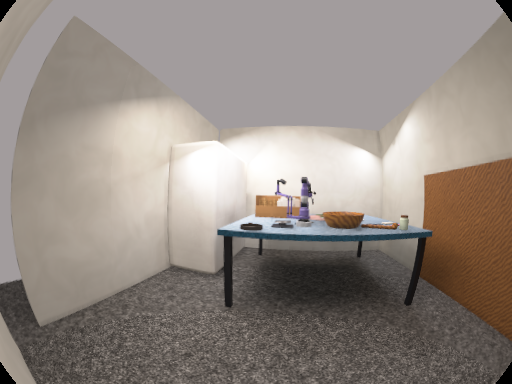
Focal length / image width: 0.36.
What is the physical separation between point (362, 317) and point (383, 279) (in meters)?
0.952

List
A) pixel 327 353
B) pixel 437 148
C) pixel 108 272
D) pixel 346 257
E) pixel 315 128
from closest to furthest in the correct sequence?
pixel 327 353 < pixel 108 272 < pixel 437 148 < pixel 346 257 < pixel 315 128

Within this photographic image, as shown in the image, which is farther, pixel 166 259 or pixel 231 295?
pixel 166 259

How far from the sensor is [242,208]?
3.305 metres

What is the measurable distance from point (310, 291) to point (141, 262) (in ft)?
6.277

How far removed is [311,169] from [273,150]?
2.713ft

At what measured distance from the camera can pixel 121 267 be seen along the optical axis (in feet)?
4.641

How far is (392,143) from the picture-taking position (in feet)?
8.585

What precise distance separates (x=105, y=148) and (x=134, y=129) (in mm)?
438

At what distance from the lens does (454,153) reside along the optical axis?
1131 mm

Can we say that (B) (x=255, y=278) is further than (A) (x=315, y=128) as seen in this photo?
No

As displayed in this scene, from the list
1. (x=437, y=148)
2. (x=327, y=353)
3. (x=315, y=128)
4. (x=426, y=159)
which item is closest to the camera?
(x=327, y=353)

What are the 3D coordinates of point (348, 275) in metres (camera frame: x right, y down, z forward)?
(1.229, 1.109, 2.075)

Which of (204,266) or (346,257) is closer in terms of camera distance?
(204,266)

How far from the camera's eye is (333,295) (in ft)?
5.296

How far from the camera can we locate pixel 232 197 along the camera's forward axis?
274.2cm

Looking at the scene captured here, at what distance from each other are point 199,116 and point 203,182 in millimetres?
1511

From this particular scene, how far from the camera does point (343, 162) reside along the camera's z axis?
10.765 ft

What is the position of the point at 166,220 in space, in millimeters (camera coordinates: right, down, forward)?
(-1184, 377, 2234)

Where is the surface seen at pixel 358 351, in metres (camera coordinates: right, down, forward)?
(0.681, 1.060, 0.766)

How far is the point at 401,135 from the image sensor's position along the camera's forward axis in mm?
2279

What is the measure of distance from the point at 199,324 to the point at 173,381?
1.968ft

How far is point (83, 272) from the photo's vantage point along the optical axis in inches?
37.87
